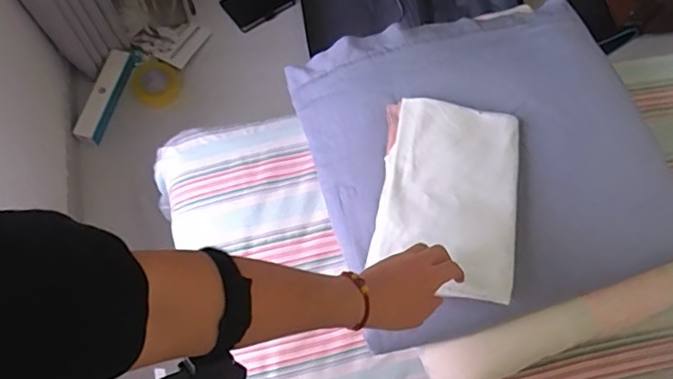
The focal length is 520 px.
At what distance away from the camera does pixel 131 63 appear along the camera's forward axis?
5.364 ft

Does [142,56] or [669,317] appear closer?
[669,317]

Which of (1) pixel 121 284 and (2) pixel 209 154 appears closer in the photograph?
(1) pixel 121 284

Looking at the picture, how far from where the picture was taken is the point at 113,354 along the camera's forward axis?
34.7cm

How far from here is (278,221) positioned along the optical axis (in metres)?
1.005

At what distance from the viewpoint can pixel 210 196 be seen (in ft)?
3.380

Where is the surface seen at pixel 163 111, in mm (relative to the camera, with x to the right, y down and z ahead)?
(-549, -246, 1660)

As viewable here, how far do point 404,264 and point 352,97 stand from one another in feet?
1.098

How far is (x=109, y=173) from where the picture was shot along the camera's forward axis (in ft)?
5.176

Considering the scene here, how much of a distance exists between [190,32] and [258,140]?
83.3 centimetres

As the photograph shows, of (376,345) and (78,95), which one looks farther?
(78,95)

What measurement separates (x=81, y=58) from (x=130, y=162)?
0.345 m

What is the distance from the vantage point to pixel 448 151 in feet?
2.499

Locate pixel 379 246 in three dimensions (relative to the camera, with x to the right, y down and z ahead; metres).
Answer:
(0.060, 0.079, 0.732)

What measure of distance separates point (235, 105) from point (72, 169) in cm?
52.9

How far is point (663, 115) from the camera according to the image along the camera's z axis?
112.3cm

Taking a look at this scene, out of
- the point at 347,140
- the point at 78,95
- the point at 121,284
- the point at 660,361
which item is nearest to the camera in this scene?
the point at 121,284

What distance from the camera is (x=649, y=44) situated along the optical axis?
1804 mm

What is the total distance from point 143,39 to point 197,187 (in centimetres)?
85.6

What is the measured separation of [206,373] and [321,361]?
51.6cm

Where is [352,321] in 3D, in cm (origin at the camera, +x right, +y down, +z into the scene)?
(1.6, 13.4, 53.1)

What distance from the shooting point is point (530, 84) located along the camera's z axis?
84.5 cm

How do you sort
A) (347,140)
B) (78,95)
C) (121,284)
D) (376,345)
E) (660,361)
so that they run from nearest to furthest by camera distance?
(121,284) < (376,345) < (347,140) < (660,361) < (78,95)
